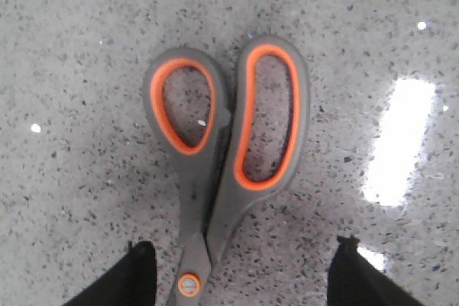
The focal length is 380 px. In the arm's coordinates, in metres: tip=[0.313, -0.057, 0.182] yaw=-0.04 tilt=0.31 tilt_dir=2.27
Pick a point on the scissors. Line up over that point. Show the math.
Scissors: at (218, 193)
Where the gripper would land: (270, 213)
Error right in the image ≈ -0.024 m
Error up in the image ≈ 0.010 m
Image right, in the arm's axes = (cos(yaw), sin(yaw)) = (cos(-0.04), sin(-0.04)) = (0.999, -0.040)
Image up, in the arm's axes = (-sin(yaw), cos(yaw)) = (0.040, 0.999)
Move = error right * image right + error up * image up = -0.024 * (0.999, -0.040) + 0.010 * (0.040, 0.999) = (-0.024, 0.011) m
Target = tip + move = (0.313, -0.057) + (-0.024, 0.011) = (0.289, -0.046) m
Length of the move = sqrt((-0.024)^2 + 0.011^2) = 0.026 m
Lined up before moving (within 0.02 m)? 0.026 >= 0.02, so no
